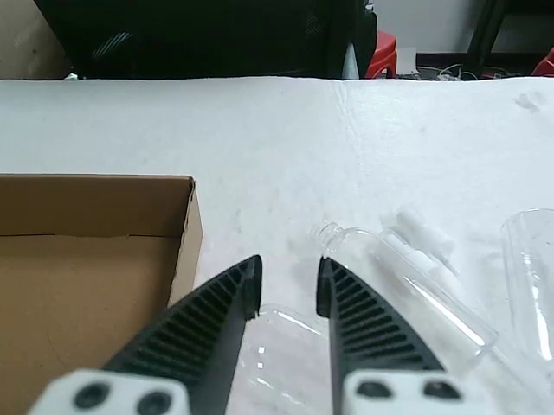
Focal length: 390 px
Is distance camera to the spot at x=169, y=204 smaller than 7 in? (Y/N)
N.
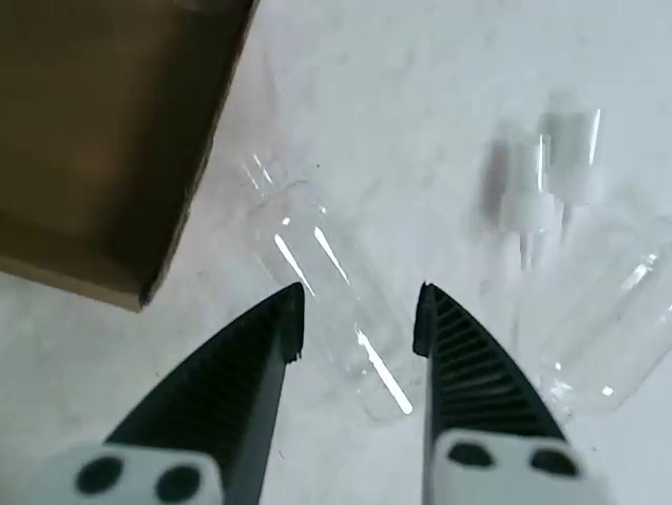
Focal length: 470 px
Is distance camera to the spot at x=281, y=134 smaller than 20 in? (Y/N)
Y.
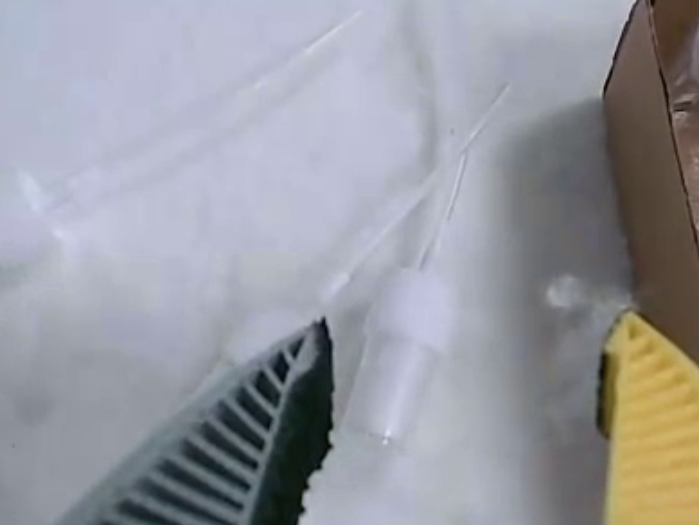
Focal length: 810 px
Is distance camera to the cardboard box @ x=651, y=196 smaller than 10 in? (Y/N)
Y.
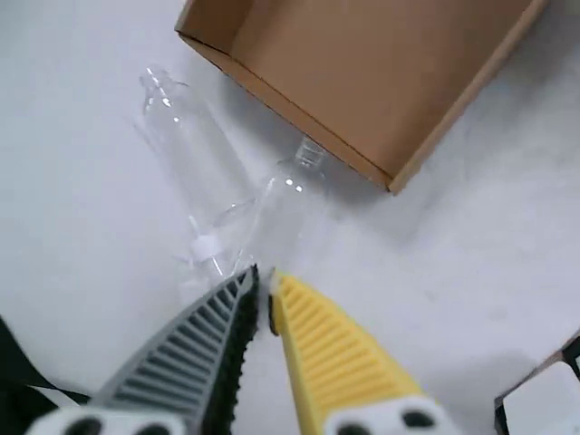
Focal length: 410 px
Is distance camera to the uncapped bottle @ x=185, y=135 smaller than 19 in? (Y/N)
Y.
